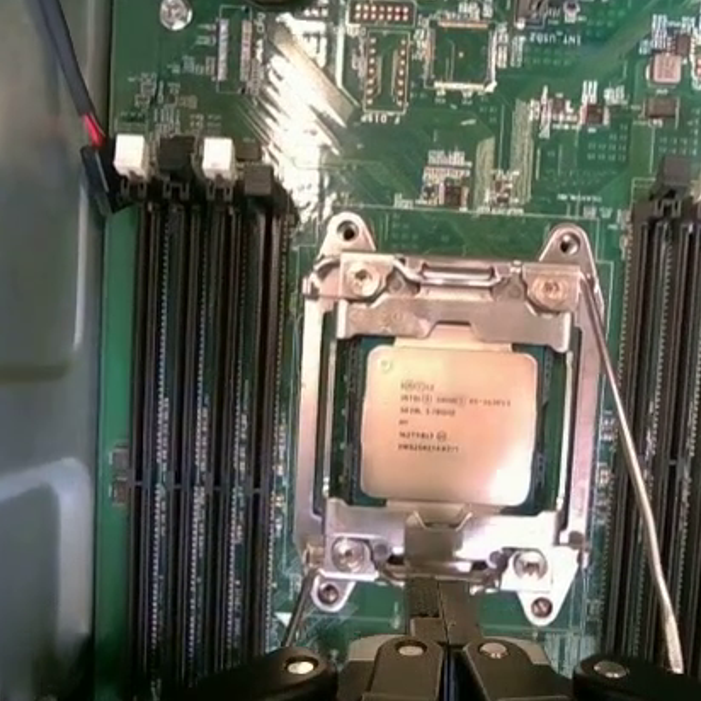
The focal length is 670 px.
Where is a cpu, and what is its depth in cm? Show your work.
Location: (448, 426)
Endpoints: (361, 419), (536, 429)
Apparent size = sqrt((536 - 361)**2 + (429 - 419)**2) = 175 px
Physical size ~ 4.3 cm
Distance from the camera = focal length * physical size / apparent size = 670 * 4.3 / 175 = 16.5 cm
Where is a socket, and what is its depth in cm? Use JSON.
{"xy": [438, 283], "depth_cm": 16.5}
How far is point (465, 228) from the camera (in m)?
0.170
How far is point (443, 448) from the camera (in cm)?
16.5
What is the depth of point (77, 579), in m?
0.174
